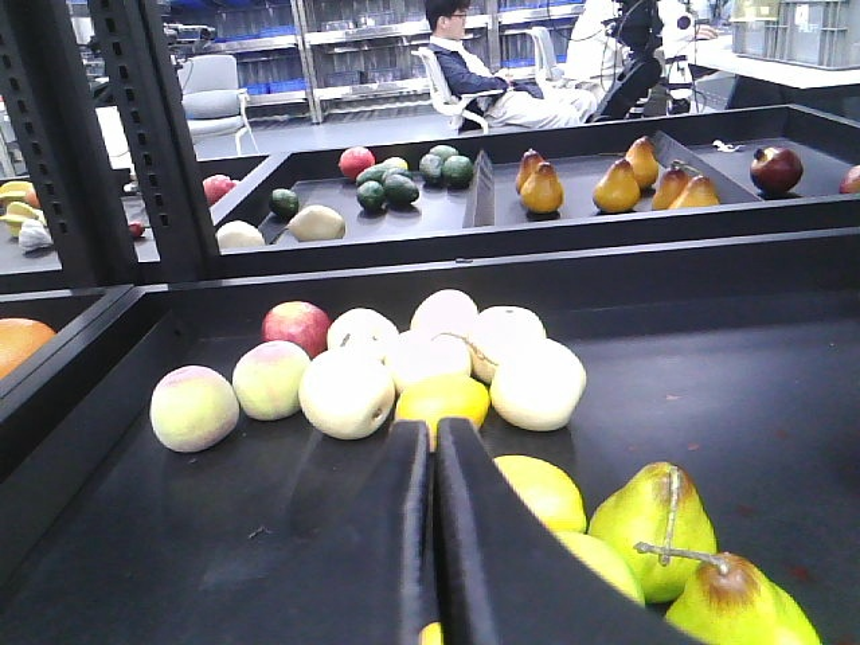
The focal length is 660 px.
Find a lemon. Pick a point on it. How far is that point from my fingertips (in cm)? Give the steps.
Where the fingertips would meet: at (428, 468), depth ~ 12.0 cm
Lemon: at (542, 484), depth ~ 44.3 cm
Ahead = object depth - fingertip depth = 44.3 - 12.0 = 32.3 cm
Right of the fingertips ~ 7.6 cm
Down from the fingertips ~ 9.1 cm
Total distance = sqrt(ahead**2 + right**2 + down**2) = sqrt(32.3**2 + 7.6**2 + 9.1**2) = 34.4 cm
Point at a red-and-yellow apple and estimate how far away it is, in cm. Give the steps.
Position in the image: (192, 406)
Edge pixels: (173, 371), (211, 445)
Size in the image = sqrt((211 - 173)**2 + (445 - 371)**2) = 83 px
Physical size ~ 7.8 cm
Distance from the camera = focal length * physical size / size in the image = 660 * 7.8 / 83 = 62.0 cm
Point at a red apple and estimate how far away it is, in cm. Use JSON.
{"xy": [774, 168], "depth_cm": 109.1}
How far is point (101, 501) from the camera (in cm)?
56.8
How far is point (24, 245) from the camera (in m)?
1.259
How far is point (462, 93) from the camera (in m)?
3.169
